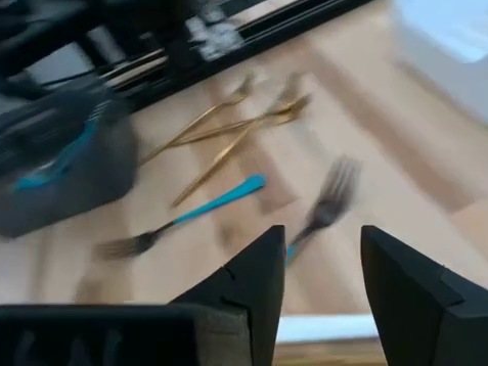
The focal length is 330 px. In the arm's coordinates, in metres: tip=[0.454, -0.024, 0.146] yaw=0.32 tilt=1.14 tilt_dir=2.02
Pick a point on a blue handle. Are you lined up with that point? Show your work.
Blue handle: pixel (254, 183)
Where the gripper would land if lowered straight down: (371, 364)
Gap right in the picture: about -0.088 m
Gap up in the picture: about 0.168 m
Picture right, in the arm's axes = (cos(yaw), sin(yaw)) = (cos(0.32), sin(0.32)) = (0.949, 0.315)
Picture up, in the arm's axes = (-sin(yaw), cos(yaw)) = (-0.315, 0.949)
Move = gap right * picture right + gap up * picture up = -0.088 * (0.949, 0.315) + 0.168 * (-0.315, 0.949) = (-0.136, 0.132) m
Target = tip + move = (0.454, -0.024) + (-0.136, 0.132) = (0.318, 0.108) m
Distance to move = sqrt((-0.136)^2 + 0.132^2) = 0.190 m
Lined up (within 0.02 m)? 0.190 >= 0.02, so no
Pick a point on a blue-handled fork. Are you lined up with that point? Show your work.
Blue-handled fork: pixel (129, 247)
Where the gripper would land if lowered straight down: (371, 364)
Gap right in the picture: about -0.215 m
Gap up in the picture: about 0.115 m
Picture right, in the arm's axes = (cos(yaw), sin(yaw)) = (cos(0.32), sin(0.32)) = (0.949, 0.315)
Picture up, in the arm's axes = (-sin(yaw), cos(yaw)) = (-0.315, 0.949)
Move = gap right * picture right + gap up * picture up = -0.215 * (0.949, 0.315) + 0.115 * (-0.315, 0.949) = (-0.240, 0.041) m
Target = tip + move = (0.454, -0.024) + (-0.240, 0.041) = (0.214, 0.017) m
Distance to move = sqrt((-0.240)^2 + 0.041^2) = 0.243 m
Lined up (within 0.02 m)? 0.243 >= 0.02, so no
